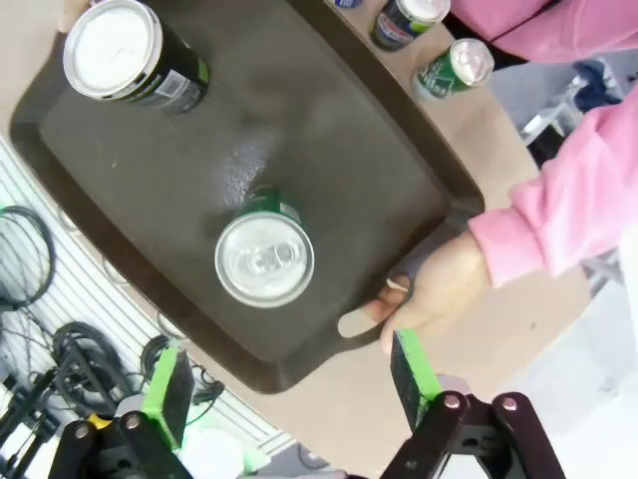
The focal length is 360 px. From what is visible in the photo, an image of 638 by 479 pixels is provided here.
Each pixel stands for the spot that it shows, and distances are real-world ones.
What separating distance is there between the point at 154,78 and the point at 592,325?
6.751 ft

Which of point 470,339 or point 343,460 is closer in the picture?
point 470,339

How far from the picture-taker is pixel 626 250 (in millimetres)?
569

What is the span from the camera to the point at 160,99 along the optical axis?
0.209 meters

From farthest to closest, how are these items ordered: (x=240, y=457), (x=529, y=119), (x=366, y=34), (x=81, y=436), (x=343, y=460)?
(x=529, y=119), (x=240, y=457), (x=343, y=460), (x=366, y=34), (x=81, y=436)

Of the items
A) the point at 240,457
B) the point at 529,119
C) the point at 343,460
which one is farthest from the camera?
the point at 529,119

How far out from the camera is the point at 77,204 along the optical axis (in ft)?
0.901

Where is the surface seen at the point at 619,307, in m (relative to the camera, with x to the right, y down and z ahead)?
(1.542, 0.308, 1.388)

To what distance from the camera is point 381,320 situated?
33.0cm

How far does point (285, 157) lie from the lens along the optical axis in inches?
11.87

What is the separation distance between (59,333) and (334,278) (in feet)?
2.166

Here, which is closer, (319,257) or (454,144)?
(319,257)

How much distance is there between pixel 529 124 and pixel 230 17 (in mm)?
1426

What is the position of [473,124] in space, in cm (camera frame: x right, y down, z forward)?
(21.5, -17.3, 45.8)

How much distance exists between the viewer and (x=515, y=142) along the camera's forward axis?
1.540 feet

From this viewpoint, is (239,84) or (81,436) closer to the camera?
(81,436)

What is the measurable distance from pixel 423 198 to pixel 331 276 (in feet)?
0.375

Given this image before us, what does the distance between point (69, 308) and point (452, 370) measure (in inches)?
30.20

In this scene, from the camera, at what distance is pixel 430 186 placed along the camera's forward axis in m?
0.327

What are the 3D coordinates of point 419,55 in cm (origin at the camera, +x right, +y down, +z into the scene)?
(13.3, -25.7, 42.6)

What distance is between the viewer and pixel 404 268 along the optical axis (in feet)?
1.104

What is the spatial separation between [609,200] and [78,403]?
3.261 ft

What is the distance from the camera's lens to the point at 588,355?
4.480ft
